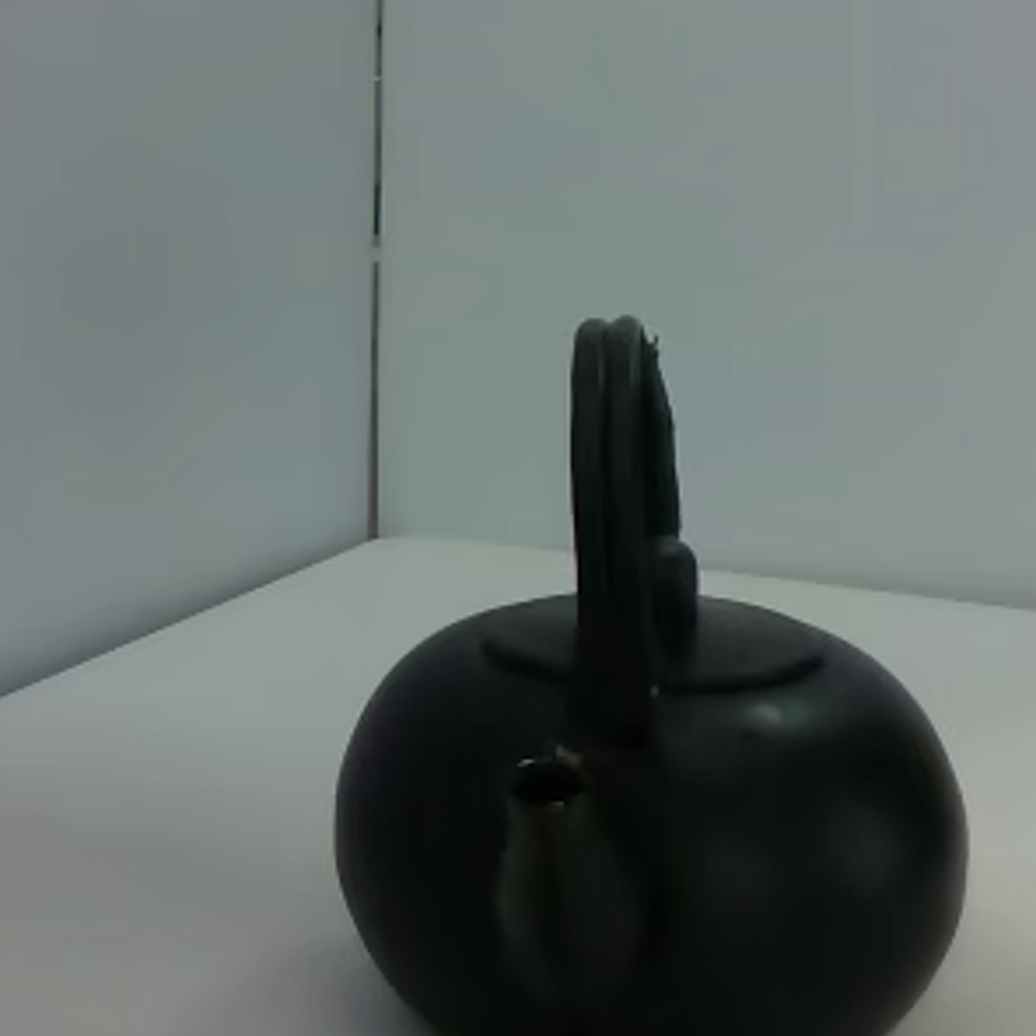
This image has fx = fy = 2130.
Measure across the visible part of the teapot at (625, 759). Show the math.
True size ≈ 11.5 cm
Edge pixels: (369, 947), (807, 627)
Size in the image = √((807 − 369)² + (947 − 627)²) = 542 px
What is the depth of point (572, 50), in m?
0.887
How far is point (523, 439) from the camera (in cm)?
93.1
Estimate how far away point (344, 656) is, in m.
0.777
